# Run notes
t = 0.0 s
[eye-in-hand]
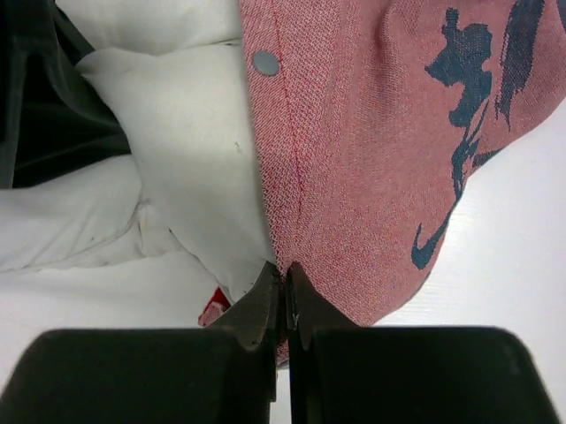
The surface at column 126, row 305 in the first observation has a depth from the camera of 0.32 m.
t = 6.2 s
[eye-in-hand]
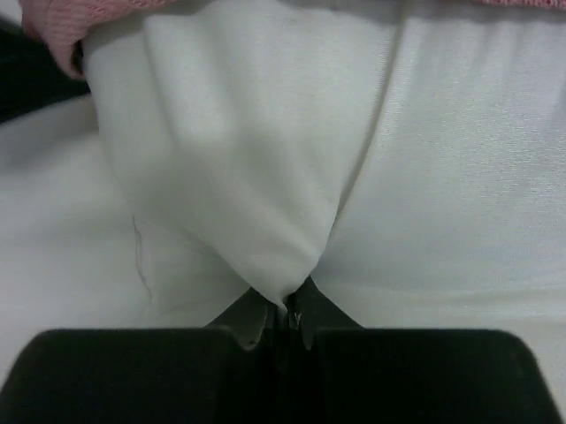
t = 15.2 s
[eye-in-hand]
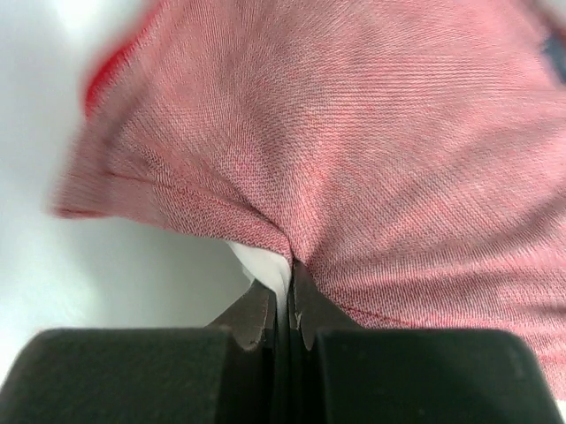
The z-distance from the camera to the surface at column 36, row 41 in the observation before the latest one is 0.16 m.
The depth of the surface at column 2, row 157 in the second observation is 0.19 m.
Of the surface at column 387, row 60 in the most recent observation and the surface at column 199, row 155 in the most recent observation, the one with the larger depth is the surface at column 387, row 60 in the most recent observation.
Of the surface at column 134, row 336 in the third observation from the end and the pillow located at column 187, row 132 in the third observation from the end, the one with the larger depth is the pillow located at column 187, row 132 in the third observation from the end.
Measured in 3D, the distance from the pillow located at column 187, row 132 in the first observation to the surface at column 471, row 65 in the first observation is 0.23 m.
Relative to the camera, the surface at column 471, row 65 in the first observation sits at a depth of 0.26 m.
